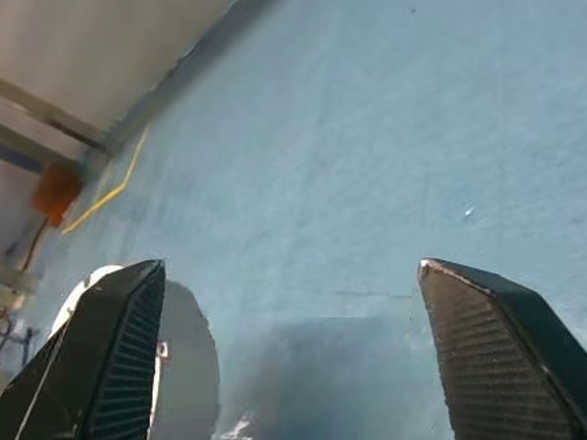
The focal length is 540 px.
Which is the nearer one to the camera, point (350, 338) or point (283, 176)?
point (350, 338)

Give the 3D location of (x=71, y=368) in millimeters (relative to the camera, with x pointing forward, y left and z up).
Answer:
(65, 28, -19)

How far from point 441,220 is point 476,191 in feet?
0.066

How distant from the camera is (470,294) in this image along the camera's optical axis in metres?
0.088

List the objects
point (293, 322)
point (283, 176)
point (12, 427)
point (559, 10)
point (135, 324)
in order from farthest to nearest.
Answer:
point (283, 176) → point (293, 322) → point (559, 10) → point (135, 324) → point (12, 427)

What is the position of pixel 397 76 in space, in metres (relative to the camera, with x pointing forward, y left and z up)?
(0.337, -0.063, 0.088)

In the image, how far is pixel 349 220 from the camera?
0.313 meters

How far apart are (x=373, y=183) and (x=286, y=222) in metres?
0.081

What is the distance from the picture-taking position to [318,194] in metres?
0.351

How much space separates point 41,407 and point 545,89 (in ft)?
0.796

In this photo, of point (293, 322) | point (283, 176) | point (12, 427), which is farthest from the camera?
point (283, 176)

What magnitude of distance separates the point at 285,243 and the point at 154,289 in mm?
268

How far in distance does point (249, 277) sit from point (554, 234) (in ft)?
0.697

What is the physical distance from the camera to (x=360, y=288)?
28.0 cm

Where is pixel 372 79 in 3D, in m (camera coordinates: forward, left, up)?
(0.361, -0.052, 0.093)

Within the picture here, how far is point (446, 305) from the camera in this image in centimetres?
9.7

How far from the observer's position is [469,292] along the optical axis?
0.288 feet

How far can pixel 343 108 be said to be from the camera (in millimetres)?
375

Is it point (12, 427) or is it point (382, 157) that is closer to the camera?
point (12, 427)

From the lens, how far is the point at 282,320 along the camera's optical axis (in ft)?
1.052

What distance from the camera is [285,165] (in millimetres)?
408

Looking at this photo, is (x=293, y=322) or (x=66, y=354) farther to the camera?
(x=293, y=322)

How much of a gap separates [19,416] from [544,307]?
0.072m
